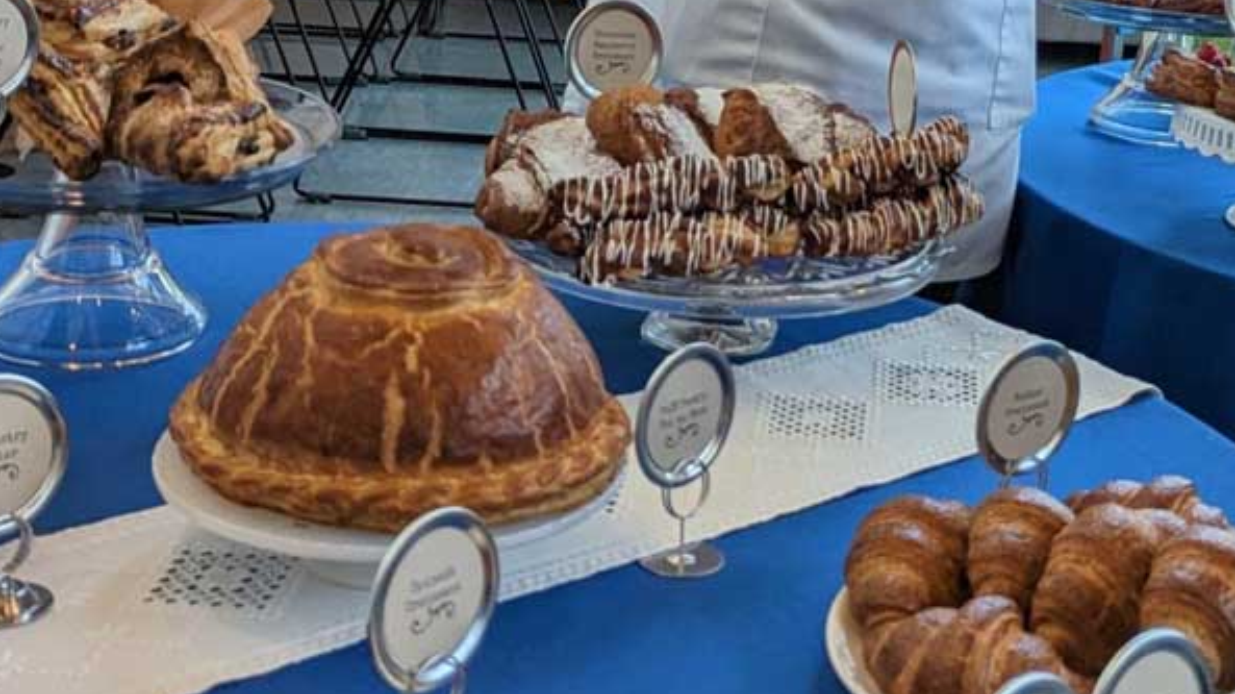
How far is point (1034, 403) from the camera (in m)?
1.29
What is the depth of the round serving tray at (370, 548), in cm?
118.7
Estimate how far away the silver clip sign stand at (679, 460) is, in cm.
126.1
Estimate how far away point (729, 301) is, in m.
1.54
